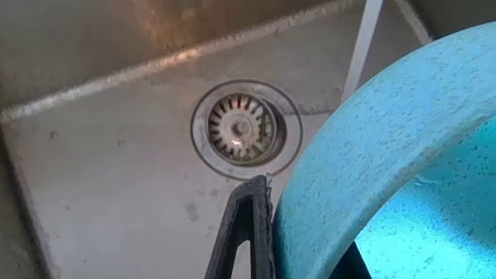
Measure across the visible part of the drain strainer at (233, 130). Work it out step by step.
True size ≈ 12.3 cm
Edge pixels: (192, 138), (300, 119)
Size in pixels = sqrt((300 - 192)^2 + (138 - 119)^2) = 110 px
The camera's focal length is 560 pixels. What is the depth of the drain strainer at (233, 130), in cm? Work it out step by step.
Depth = focal length * true size / size in pixels = 560 * 12.3 / 110 = 62.6 cm
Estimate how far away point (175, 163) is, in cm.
59.1
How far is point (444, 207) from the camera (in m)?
0.173
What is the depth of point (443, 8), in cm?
59.8
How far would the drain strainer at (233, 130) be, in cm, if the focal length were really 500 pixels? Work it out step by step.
Depth = focal length * true size / size in pixels = 500 * 12.3 / 110 = 55.9 cm
